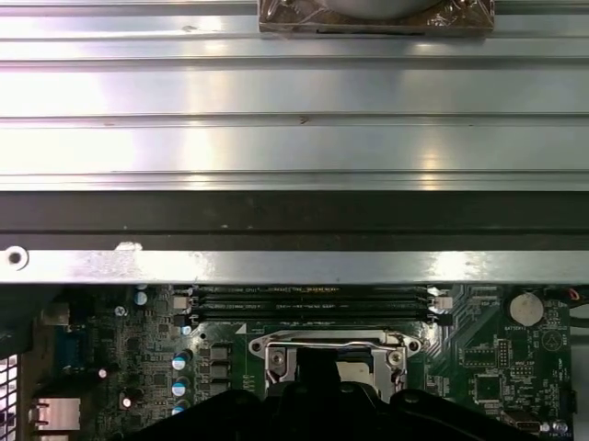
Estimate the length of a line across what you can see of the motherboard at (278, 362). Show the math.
True size ≈ 30.4 cm
Edges: (53, 363), (570, 362)
Apparent size = √((570 − 53)² + (363 − 362)²) = 517 px
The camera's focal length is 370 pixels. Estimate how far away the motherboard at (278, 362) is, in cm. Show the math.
Depth = focal length × true size ÷ apparent size = 370 × 30.4 ÷ 517 = 21.8 cm
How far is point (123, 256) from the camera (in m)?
0.072
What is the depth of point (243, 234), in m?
0.072
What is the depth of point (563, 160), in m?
0.252
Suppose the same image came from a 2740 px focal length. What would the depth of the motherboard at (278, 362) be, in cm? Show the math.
Depth = focal length × true size ÷ apparent size = 2740 × 30.4 ÷ 517 = 161.1 cm
